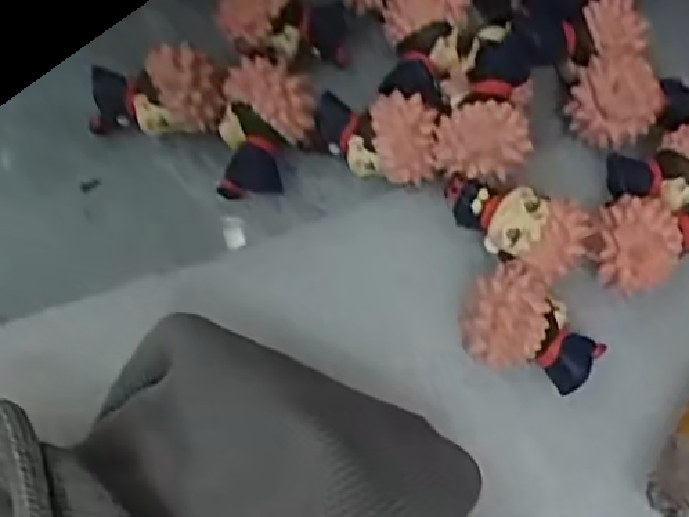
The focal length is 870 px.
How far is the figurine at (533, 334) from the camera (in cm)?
18.2
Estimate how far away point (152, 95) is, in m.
0.191
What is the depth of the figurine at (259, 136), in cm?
19.7
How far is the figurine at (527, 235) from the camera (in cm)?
18.6
